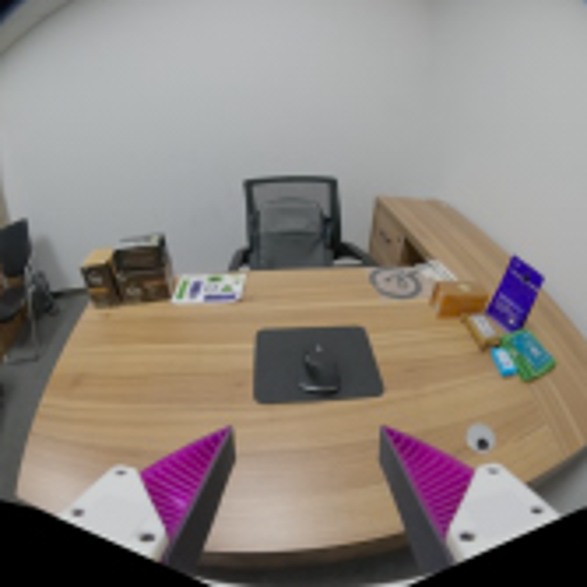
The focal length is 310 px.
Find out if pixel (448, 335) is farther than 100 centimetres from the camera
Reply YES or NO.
NO

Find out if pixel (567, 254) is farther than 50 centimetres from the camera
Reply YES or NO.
YES

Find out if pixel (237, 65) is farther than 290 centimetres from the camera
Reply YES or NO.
NO

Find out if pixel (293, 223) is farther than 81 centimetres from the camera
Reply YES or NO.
YES

